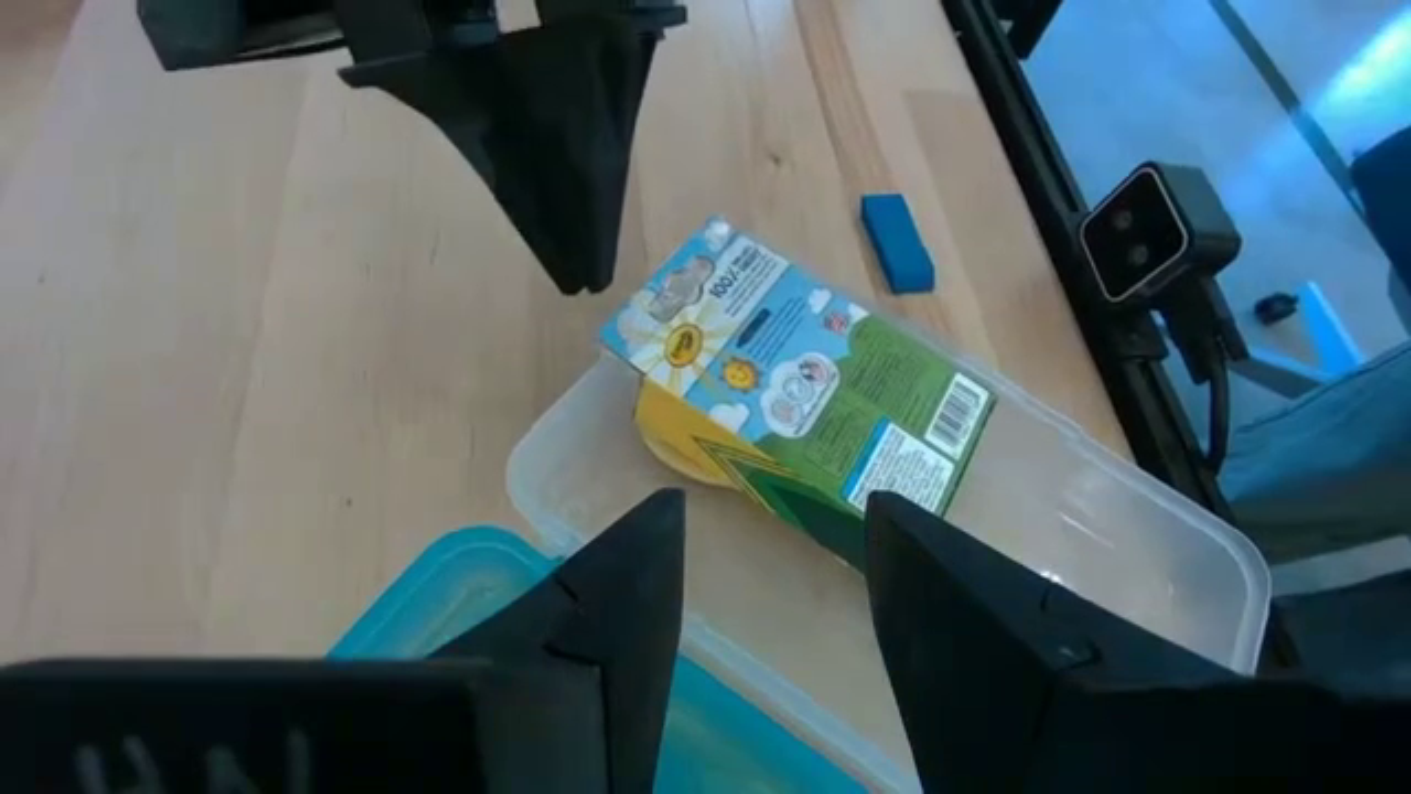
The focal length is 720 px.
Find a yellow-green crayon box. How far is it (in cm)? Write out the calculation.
Location: (805, 406)
Edges: (630, 300), (952, 493)
Apparent span = √((952 − 630)² + (493 − 300)²) = 375 px
Real span ≈ 11.6 cm
Depth = focal length × real span ÷ apparent span = 720 × 11.6 ÷ 375 = 22.3 cm
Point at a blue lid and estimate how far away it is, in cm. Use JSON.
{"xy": [733, 750], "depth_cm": 21.1}
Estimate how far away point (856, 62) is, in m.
0.375
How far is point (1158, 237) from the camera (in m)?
0.286
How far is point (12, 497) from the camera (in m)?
0.214
